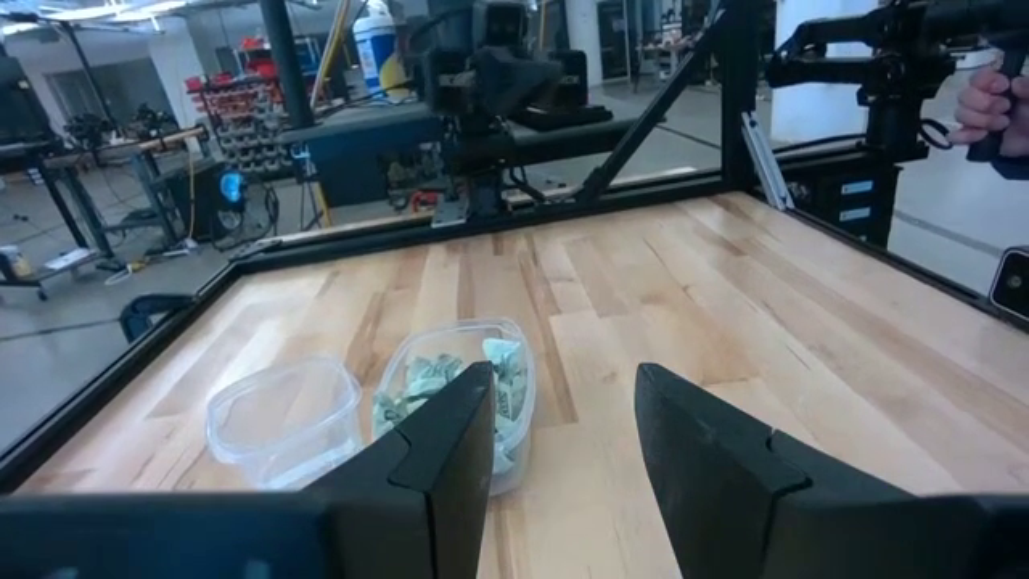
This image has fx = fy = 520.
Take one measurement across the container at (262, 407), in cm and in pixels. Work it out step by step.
Real size ≈ 10.4 cm
Opposite edges: (219, 459), (358, 389)
Size in pixels = sqrt((358 - 219)^2 + (459 - 389)^2) = 156 px
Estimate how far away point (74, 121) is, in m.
3.61
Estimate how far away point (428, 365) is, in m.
0.34
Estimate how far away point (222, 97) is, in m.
3.64
